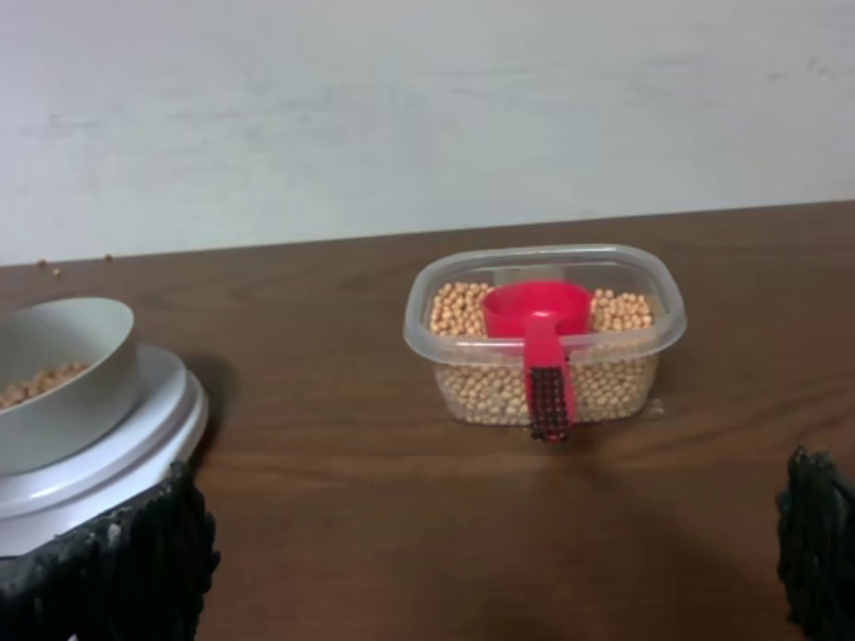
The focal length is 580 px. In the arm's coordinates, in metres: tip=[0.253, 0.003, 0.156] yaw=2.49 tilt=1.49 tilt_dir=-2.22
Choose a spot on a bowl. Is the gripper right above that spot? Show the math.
Bowl: at (70, 330)
Going straight down, the gripper lands: below the picture
Offset right in the picture ≈ -0.268 m
Offset up in the picture ≈ 0.242 m
Picture right, in the arm's axes = (cos(yaw), sin(yaw)) = (cos(2.49), sin(2.49)) = (-0.795, 0.606)
Picture up, in the arm's axes = (-sin(yaw), cos(yaw)) = (-0.606, -0.795)
Move = offset right * picture right + offset up * picture up = -0.268 * (-0.795, 0.606) + 0.242 * (-0.606, -0.795) = (0.066, -0.355) m
Goal = tip + move = (0.253, 0.003) + (0.066, -0.355) = (0.319, -0.352) m
Length of the move = sqrt(0.066^2 + (-0.355)^2) = 0.361 m
Lined up (within 0.02 m)? 0.361 >= 0.02, so no
